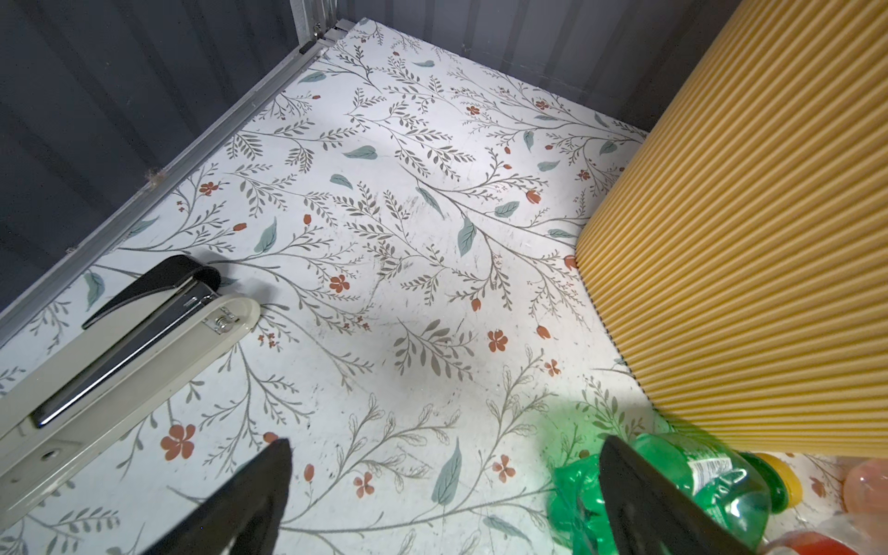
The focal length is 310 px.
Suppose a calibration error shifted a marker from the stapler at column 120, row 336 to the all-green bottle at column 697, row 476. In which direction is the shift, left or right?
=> right
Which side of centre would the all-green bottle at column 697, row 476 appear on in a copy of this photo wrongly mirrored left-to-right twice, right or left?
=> right
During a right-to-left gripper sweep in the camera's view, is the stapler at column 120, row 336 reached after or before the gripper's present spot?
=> after
